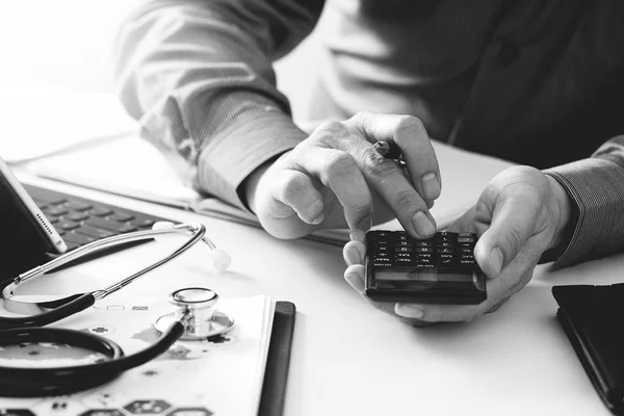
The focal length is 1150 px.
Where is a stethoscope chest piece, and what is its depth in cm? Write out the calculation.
Position in the image: (196, 314)
Endpoints: (159, 317), (233, 320)
Size in the image = √((233 - 159)² + (320 - 317)²) = 74 px
Real size ≈ 4.8 cm
Distance = focal length · real size / size in the image = 1150 · 4.8 / 74 = 74.6 cm
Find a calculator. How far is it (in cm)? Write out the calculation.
Position in the image: (423, 268)
Endpoints: (365, 262), (484, 275)
Size in the image = √((484 - 365)² + (275 - 262)²) = 120 px
Real size ≈ 7.9 cm
Distance = focal length · real size / size in the image = 1150 · 7.9 / 120 = 75.7 cm
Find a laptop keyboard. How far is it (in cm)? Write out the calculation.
Position in the image: (87, 217)
Endpoints: (24, 187), (167, 219)
Size in the image = √((167 - 24)² + (219 - 187)²) = 147 px
Real size ≈ 12.1 cm
Distance = focal length · real size / size in the image = 1150 · 12.1 / 147 = 94.7 cm
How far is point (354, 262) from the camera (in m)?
0.790
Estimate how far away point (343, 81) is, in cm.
130.8
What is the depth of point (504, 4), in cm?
112.6
